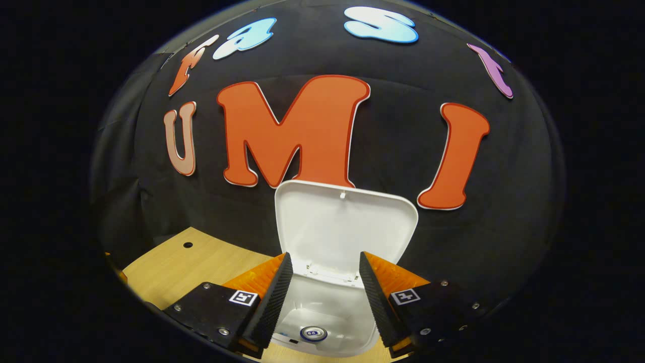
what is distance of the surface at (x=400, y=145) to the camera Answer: About 27.9 cm
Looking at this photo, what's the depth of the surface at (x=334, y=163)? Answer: About 31.0 cm
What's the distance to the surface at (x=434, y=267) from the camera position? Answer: About 41.5 cm
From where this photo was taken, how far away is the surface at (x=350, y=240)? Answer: About 19.1 cm
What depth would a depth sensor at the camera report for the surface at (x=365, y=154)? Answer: About 29.8 cm
